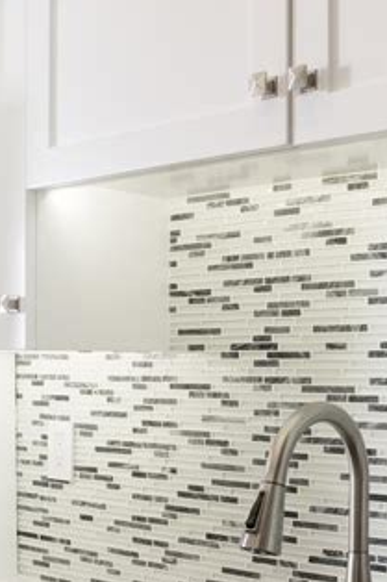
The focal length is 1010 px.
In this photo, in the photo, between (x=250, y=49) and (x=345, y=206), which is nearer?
(x=250, y=49)

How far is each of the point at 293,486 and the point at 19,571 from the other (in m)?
0.82

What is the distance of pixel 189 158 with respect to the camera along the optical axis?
4.75 feet

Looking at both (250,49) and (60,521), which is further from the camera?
(60,521)

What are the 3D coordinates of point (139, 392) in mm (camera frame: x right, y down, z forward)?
(-105, 198, 1988)

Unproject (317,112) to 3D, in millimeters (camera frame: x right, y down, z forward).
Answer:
(157, -223, 1300)

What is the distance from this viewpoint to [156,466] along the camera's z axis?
195 cm

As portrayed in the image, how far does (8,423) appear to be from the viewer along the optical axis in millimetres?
2243

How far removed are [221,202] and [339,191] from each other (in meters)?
0.27

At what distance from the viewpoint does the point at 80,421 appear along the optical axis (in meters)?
2.10

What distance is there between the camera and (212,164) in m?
1.47

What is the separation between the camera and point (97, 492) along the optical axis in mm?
2053

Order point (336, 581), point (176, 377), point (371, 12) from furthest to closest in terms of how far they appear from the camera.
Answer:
point (176, 377), point (336, 581), point (371, 12)

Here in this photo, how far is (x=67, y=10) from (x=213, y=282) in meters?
0.51

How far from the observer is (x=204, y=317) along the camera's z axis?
6.14 feet

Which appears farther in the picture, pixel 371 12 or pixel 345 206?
pixel 345 206

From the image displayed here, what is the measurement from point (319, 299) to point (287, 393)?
17cm

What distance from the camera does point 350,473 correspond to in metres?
1.49

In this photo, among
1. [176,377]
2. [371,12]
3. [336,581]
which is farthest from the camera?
[176,377]

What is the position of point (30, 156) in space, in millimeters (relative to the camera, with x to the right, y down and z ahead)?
(-265, -216, 1729)

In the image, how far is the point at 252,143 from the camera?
136cm

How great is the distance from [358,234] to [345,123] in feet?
1.28

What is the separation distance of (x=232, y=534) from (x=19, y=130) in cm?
79
